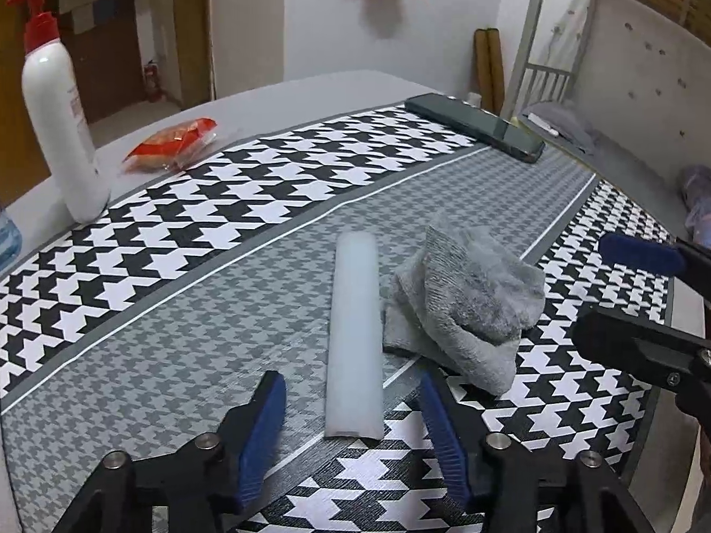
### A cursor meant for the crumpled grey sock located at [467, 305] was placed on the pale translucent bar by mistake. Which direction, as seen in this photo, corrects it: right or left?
right

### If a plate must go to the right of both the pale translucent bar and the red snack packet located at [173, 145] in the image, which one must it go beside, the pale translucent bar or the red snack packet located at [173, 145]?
the pale translucent bar

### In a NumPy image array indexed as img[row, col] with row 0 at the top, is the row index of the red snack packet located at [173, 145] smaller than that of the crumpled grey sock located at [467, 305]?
yes

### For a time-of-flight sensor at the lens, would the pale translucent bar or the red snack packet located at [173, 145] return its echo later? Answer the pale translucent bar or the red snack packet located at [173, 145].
the red snack packet

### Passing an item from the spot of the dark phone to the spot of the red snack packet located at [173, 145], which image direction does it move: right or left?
left

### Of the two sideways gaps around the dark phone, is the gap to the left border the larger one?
yes

